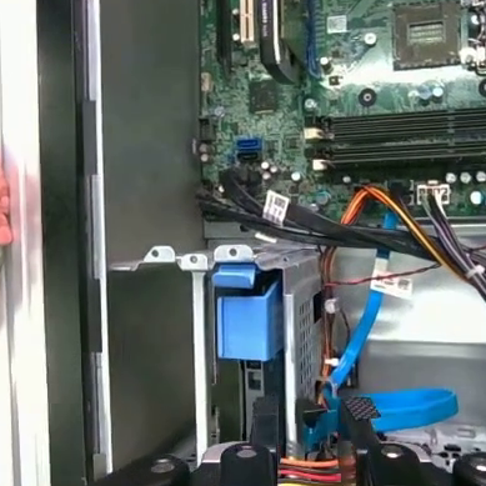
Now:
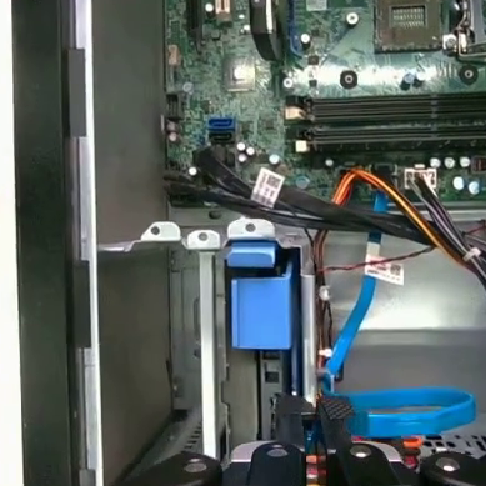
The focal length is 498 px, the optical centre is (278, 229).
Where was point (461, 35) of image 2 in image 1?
[480, 49]
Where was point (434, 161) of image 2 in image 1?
[449, 176]
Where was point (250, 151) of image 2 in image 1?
[273, 169]
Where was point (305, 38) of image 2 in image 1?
[324, 60]
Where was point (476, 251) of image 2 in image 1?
[480, 268]
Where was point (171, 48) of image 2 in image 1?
[204, 75]
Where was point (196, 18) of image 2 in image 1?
[225, 47]
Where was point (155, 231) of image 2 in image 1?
[155, 254]
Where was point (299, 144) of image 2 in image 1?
[315, 163]
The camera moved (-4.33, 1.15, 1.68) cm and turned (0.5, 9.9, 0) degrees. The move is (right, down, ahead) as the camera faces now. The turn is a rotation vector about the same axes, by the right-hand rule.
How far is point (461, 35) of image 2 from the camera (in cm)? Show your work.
Same point in image 1: (480, 49)
Lens distortion: small
With the camera's turn undone = (480, 49) rotated by (-0.5, -9.9, 0) degrees = (385, 63)
Parallax in x = 385 - 461 = -76 px
Pixels from centre = 385 - 278 = 107 px
Depth = (focal length × move right - pixels from centre × move ahead) / parallax = (498 × (-4.33) - 107 × 1.68) / (-76) = (-2156.34 - 179.76) / (-76) = -2336.1 / (-76) = 30.7 cm
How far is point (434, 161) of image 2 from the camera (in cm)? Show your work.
Same point in image 1: (449, 176)
Lens distortion: small
With the camera's turn undone = (449, 176) rotated by (-0.5, -9.9, 0) degrees = (357, 183)
Parallax in x = 357 - 434 = -77 px
Pixels from centre = 357 - 278 = 79 px
Depth = (focal length × move right - pixels from centre × move ahead) / parallax = (498 × (-4.33) - 79 × 1.68) / (-77) = (-2156.34 - 132.72) / (-77) = -2289.06 / (-77) = 29.7 cm
